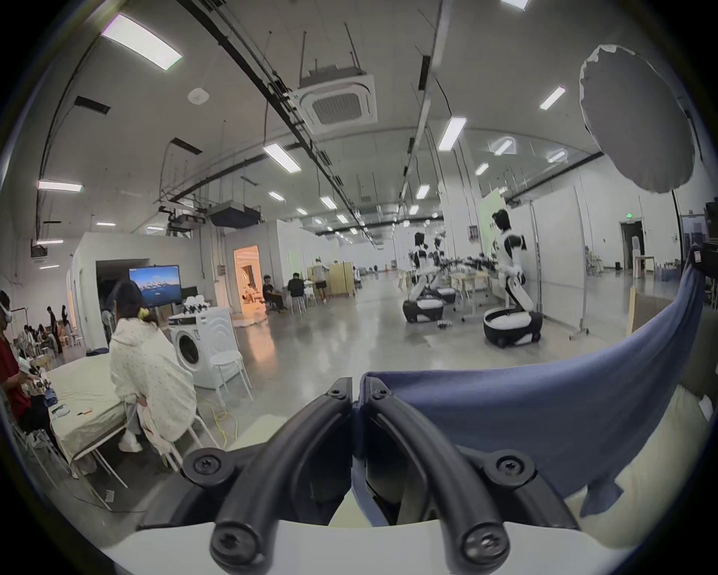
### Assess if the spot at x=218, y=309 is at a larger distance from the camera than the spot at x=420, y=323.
No.

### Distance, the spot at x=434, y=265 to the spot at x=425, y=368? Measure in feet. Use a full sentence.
The estimated distance from the spot at x=425, y=368 to the spot at x=434, y=265 is 6.9 ft.

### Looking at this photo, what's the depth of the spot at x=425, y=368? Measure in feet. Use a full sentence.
The camera is separated from the spot at x=425, y=368 by 6.6 ft.

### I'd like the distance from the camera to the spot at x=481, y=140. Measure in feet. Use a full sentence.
The distance between the lens and the spot at x=481, y=140 is 17.6 ft.

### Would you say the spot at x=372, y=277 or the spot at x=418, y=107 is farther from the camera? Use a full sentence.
Of the spot at x=372, y=277 and the spot at x=418, y=107, the more remote from the camera is the spot at x=372, y=277.

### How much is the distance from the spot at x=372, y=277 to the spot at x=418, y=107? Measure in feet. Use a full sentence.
Going straight from the spot at x=372, y=277 to the spot at x=418, y=107 covers 19.6 ft.

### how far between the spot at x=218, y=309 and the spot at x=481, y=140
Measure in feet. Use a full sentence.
The distance from the spot at x=218, y=309 to the spot at x=481, y=140 is 28.1 ft.

